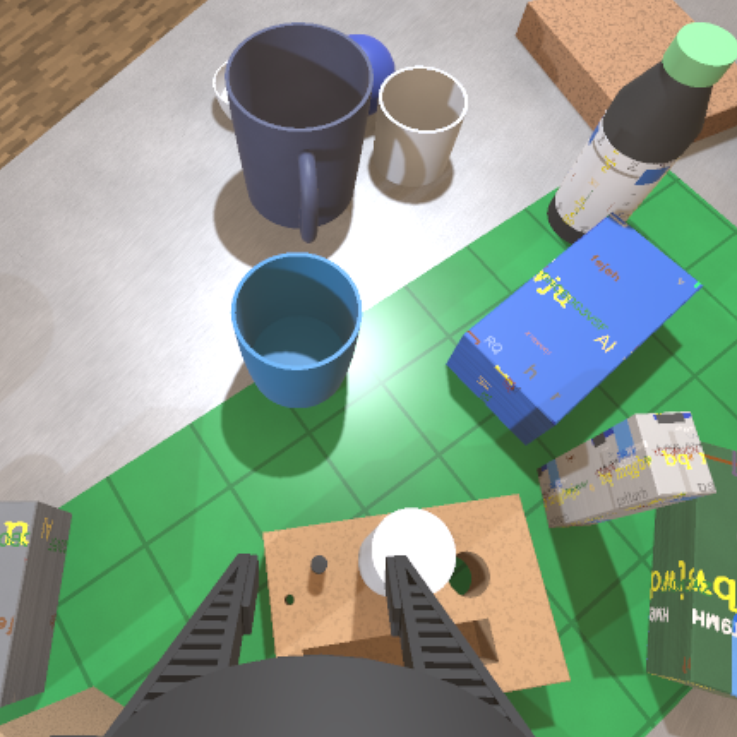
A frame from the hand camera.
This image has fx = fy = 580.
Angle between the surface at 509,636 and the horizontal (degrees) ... 0
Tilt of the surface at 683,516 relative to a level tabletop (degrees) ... 90
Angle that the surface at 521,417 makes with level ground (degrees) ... 90
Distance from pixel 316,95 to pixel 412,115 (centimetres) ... 8.0
